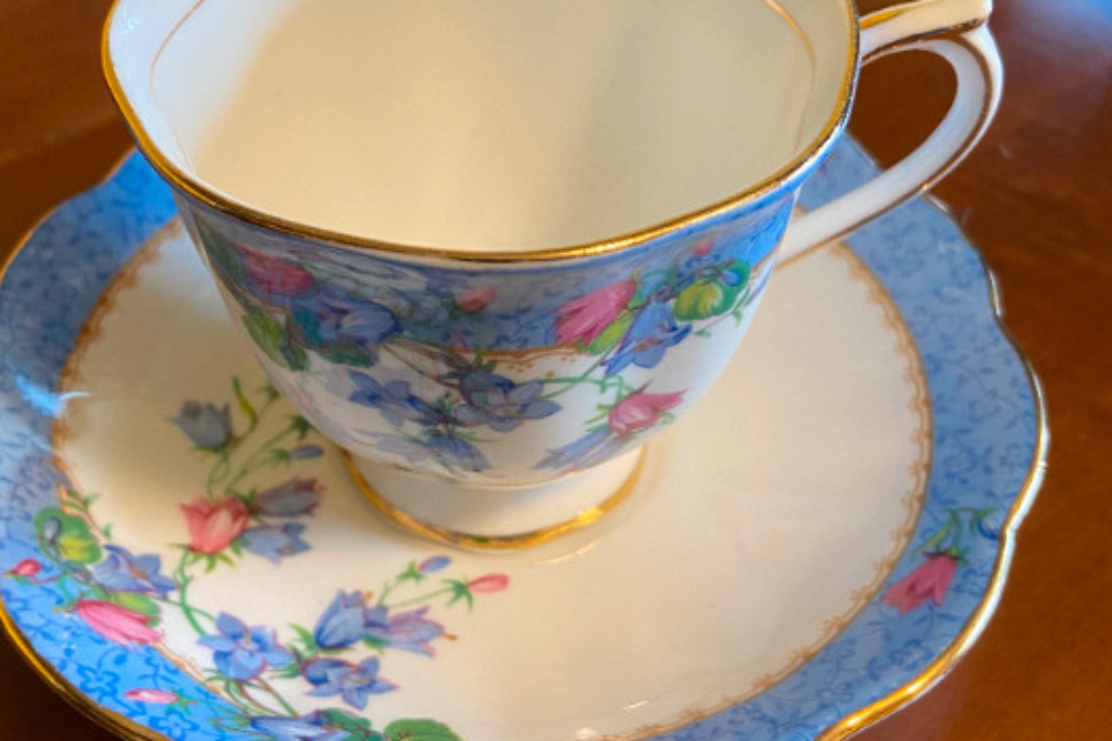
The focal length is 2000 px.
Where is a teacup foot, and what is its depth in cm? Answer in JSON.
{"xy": [493, 504], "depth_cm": 25.3}
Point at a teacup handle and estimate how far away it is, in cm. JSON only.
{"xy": [946, 137], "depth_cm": 24.7}
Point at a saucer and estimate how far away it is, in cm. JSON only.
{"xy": [489, 647], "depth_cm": 24.2}
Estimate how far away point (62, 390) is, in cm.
26.6
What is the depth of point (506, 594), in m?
0.25
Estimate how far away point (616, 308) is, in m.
0.22
